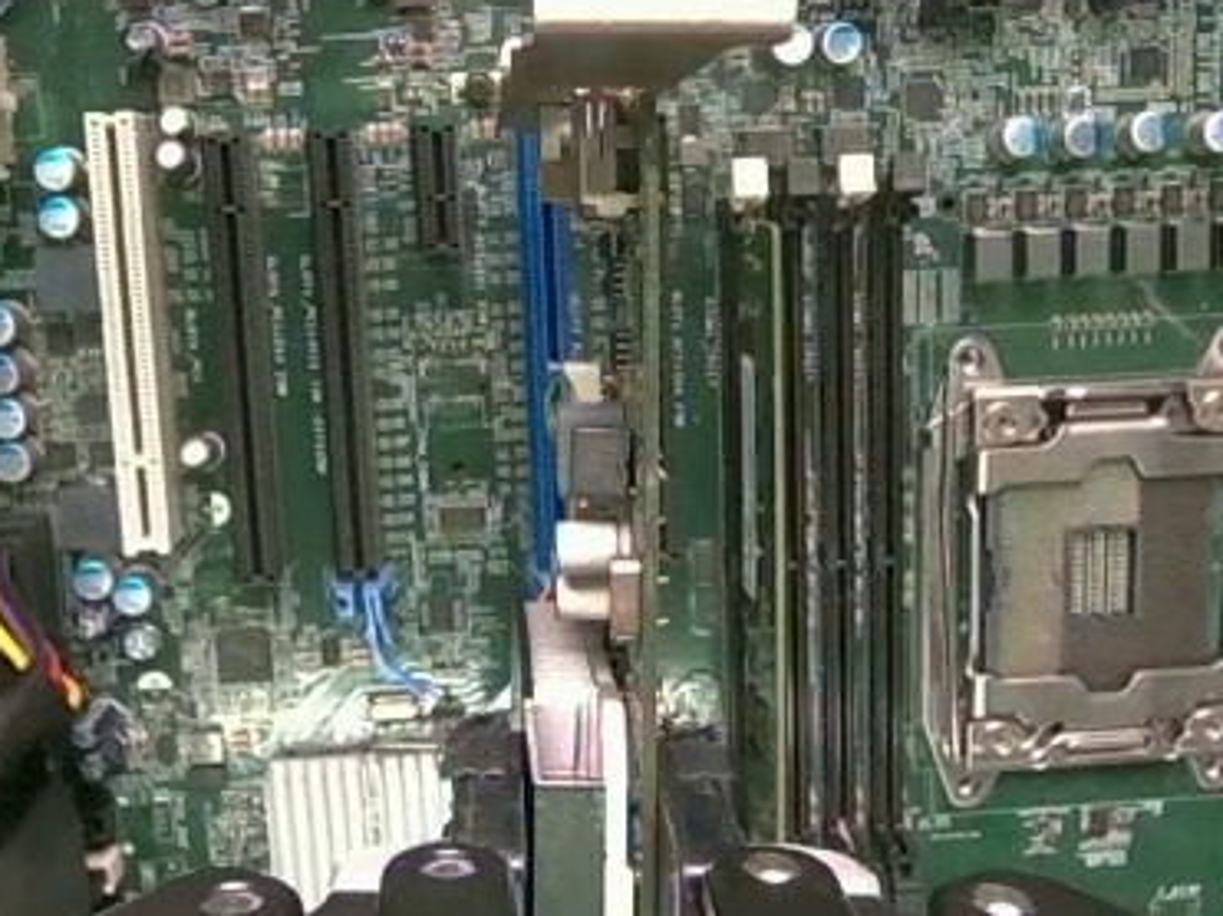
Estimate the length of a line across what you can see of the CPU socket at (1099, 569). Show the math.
True span ≈ 8.3 cm
Endpoints: (1094, 384), (1105, 763)
Span in the image = √((1105 - 1094)² + (763 - 384)²) = 379 px
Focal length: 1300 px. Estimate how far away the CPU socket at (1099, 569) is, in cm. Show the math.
Depth = focal length · true span / span in the image = 1300 · 8.3 / 379 = 28.5 cm
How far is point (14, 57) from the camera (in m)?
0.253
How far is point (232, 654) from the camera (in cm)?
27.0
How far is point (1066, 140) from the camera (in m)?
0.255
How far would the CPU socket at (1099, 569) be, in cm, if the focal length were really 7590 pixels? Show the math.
Depth = focal length · true span / span in the image = 7590 · 8.3 / 379 = 166.2 cm
